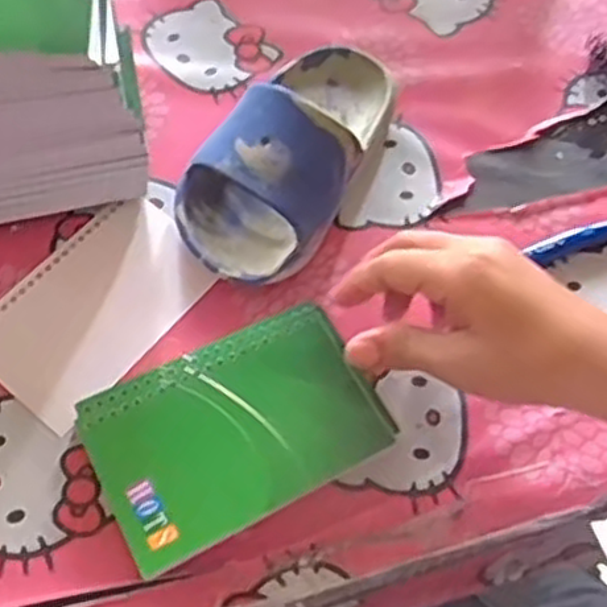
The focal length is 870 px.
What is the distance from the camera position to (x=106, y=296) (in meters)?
0.468

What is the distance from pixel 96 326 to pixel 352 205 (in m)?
0.165

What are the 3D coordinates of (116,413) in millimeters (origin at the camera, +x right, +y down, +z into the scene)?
(-89, 52, 416)

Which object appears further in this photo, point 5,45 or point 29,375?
point 29,375

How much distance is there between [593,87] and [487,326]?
267mm

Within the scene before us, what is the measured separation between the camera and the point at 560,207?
20.64 inches

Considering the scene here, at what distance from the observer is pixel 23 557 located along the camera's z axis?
0.400 meters

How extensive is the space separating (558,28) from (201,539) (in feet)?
1.377

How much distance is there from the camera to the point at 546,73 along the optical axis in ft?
1.910

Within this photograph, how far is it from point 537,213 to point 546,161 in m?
0.043

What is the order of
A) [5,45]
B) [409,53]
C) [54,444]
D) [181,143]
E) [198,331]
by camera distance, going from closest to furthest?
[5,45], [54,444], [198,331], [181,143], [409,53]

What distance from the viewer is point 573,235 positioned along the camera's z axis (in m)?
0.506

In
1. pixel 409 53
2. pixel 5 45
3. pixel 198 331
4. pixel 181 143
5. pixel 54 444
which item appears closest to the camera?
pixel 5 45

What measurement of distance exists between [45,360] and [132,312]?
0.168ft

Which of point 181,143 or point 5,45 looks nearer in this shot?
point 5,45

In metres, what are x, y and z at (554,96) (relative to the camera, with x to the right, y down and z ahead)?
(0.163, -0.134, 0.571)

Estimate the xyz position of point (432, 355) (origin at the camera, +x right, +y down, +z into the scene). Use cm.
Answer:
(5.7, 2.3, 40.1)

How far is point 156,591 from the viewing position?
398mm

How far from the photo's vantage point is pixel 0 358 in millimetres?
443

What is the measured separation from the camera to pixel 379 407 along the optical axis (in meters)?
0.439

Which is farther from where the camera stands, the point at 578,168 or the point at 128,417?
the point at 578,168

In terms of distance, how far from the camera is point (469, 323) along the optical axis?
1.274ft

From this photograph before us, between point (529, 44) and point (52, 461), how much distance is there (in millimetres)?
411
